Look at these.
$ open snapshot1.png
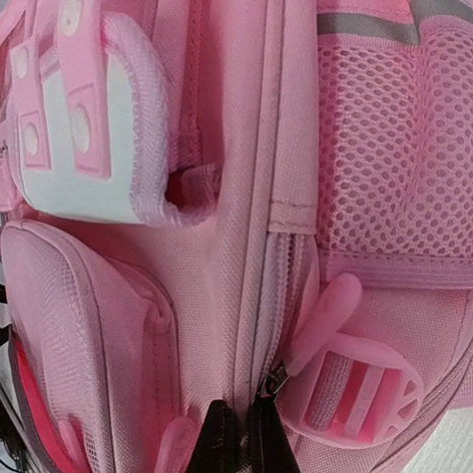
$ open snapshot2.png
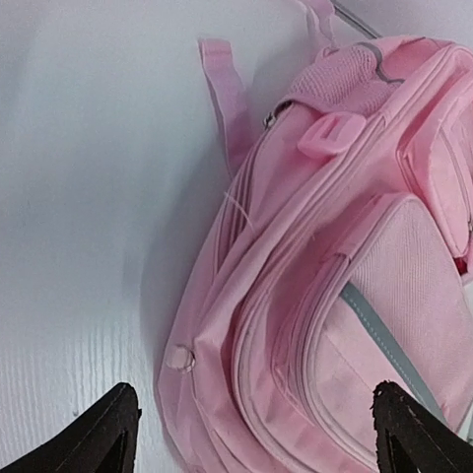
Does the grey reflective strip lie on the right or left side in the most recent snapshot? right
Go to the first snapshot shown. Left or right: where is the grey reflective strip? right
